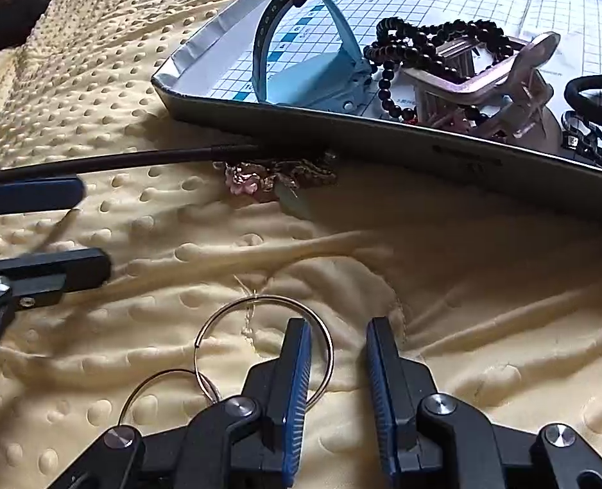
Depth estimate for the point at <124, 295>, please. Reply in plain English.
The estimated depth of the point at <124, 295> from the camera is 14.4 cm.
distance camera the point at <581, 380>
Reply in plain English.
The point at <581, 380> has a depth from the camera of 8.0 cm.
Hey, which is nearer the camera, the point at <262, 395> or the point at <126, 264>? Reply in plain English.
Between the point at <262, 395> and the point at <126, 264>, the one that comes first in depth is the point at <262, 395>.
